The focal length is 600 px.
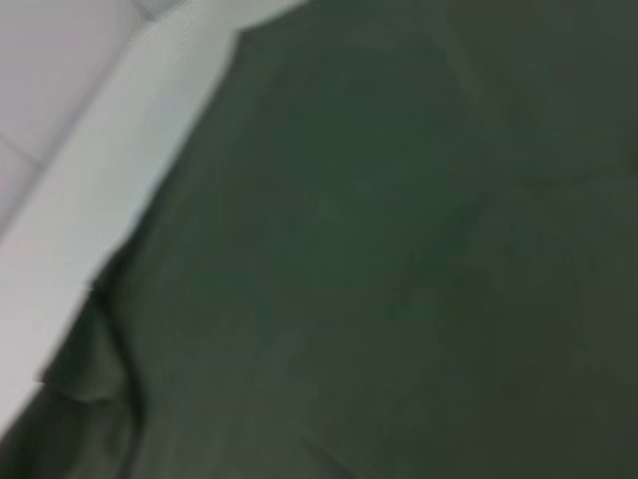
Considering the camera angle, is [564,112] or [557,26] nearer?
[564,112]

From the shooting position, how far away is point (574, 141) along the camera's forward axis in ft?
1.129

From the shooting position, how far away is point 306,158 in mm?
506

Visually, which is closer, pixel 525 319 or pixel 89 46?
pixel 525 319

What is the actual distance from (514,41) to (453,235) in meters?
0.169

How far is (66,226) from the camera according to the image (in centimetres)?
73.7

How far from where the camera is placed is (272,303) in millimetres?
418

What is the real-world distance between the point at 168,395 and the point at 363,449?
0.175 metres

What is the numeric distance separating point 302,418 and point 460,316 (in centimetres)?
10.6

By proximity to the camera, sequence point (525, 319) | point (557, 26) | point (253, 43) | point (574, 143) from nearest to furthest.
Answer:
1. point (525, 319)
2. point (574, 143)
3. point (557, 26)
4. point (253, 43)

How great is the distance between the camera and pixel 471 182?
14.72 inches

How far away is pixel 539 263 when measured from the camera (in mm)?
309

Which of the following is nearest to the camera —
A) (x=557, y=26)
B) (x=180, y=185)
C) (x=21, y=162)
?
(x=557, y=26)

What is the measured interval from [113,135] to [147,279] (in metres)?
0.373

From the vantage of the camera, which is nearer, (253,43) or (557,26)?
(557,26)

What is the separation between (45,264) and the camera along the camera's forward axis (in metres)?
0.702

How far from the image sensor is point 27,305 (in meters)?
0.663

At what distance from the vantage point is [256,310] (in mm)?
423

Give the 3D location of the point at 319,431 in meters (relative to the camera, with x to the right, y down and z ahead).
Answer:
(-0.003, 0.103, 0.329)

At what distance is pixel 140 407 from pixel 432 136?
0.930 feet

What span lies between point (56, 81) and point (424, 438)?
96.9 cm

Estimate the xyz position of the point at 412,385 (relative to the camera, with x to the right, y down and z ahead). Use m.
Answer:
(0.045, 0.074, 0.312)

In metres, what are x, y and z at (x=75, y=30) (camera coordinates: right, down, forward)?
(-0.438, -0.371, 1.071)
